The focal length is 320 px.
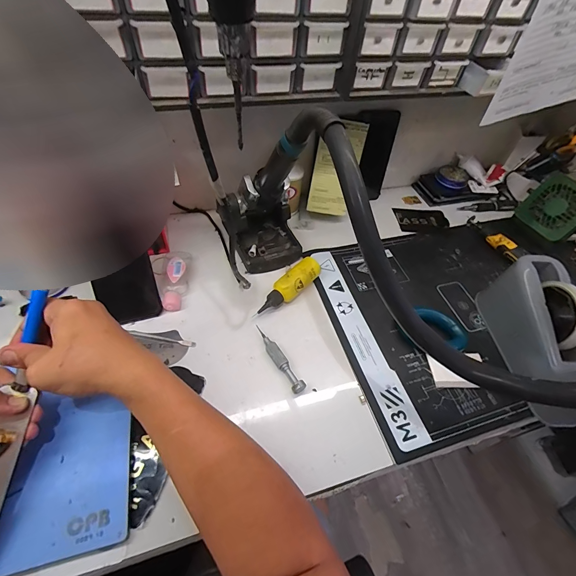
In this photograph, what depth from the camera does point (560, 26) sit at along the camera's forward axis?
215mm

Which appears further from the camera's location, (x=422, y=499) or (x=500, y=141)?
(x=422, y=499)

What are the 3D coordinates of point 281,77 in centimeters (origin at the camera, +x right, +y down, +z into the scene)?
(-0.7, -23.9, 36.8)

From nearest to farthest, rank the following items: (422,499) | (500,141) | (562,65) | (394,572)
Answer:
(562,65) → (500,141) → (394,572) → (422,499)

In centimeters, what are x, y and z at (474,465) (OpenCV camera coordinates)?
(60.9, 58.1, 106.0)

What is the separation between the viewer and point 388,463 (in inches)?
14.44

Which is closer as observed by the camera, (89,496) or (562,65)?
(562,65)

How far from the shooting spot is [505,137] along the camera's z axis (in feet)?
2.234

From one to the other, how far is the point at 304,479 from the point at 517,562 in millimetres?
1044

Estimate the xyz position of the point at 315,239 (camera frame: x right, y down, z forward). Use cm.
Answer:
(4.8, -8.7, 57.9)

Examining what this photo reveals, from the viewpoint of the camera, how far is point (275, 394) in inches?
15.93

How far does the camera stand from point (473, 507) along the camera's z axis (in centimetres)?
101.0

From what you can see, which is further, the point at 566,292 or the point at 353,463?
the point at 566,292

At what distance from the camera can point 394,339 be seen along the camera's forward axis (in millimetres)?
465

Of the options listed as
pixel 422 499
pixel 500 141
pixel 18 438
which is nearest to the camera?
pixel 18 438

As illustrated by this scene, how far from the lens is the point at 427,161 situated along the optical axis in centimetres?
66.9

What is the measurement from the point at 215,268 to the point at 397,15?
38.7 cm

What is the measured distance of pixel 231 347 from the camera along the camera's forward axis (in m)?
0.435

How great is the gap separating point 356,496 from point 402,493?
0.155 meters

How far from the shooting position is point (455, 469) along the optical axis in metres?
1.055

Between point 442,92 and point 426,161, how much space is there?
246mm

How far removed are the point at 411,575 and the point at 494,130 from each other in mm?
1129

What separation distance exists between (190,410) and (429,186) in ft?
2.069
